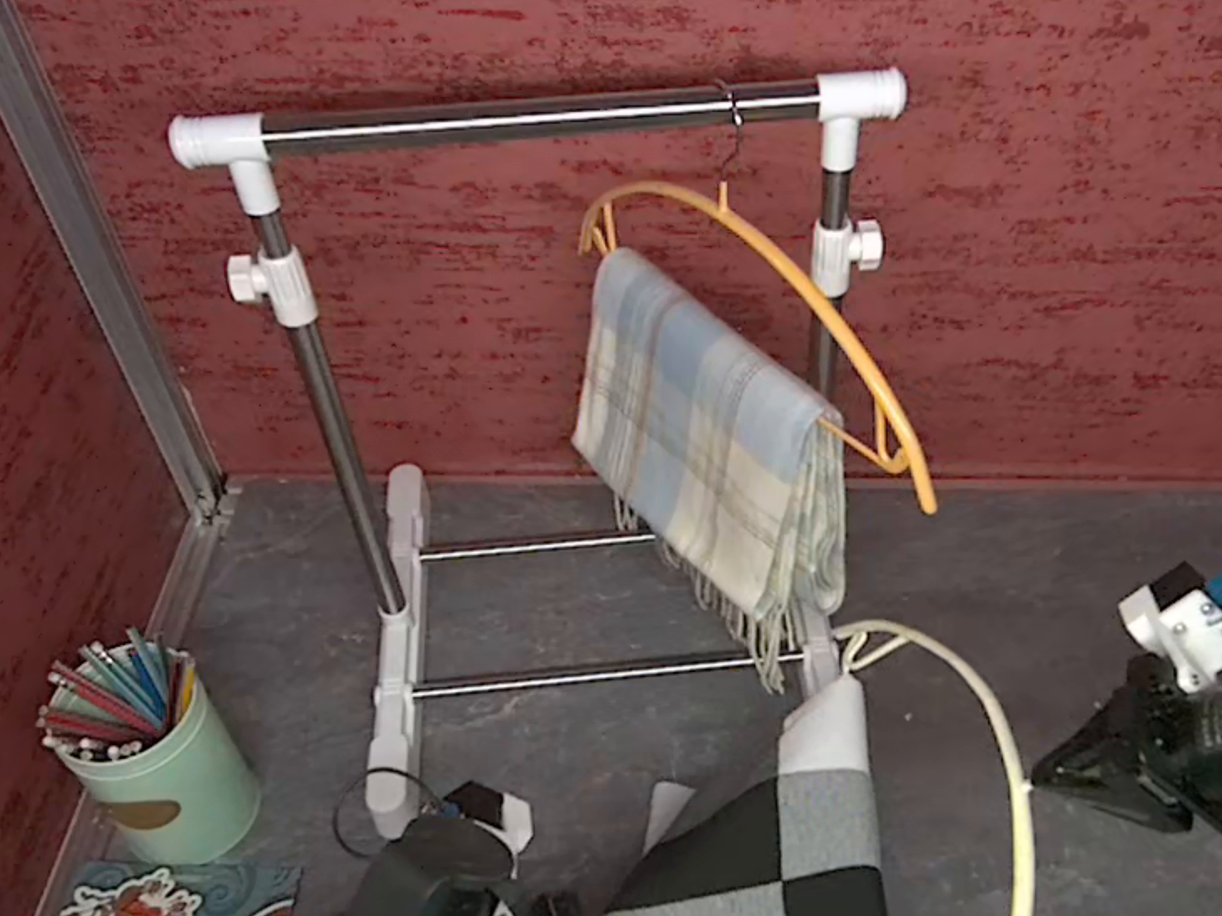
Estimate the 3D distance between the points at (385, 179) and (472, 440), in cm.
29.5
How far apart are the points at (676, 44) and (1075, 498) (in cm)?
59.6
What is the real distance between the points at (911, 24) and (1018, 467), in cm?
48.9
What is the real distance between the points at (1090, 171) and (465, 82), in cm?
50.7
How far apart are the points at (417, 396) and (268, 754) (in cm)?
37.6
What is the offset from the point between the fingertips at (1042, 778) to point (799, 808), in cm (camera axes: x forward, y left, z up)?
9.8, 13.3, -3.4
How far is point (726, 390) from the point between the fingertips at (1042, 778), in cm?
35.4
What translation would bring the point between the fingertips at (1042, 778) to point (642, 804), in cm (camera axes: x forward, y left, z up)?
29.7, 25.0, -6.6
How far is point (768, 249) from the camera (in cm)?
76.9
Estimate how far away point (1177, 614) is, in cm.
66.2
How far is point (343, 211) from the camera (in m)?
1.034
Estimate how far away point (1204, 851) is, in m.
0.982
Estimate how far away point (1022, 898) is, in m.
0.665
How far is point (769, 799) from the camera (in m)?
0.797
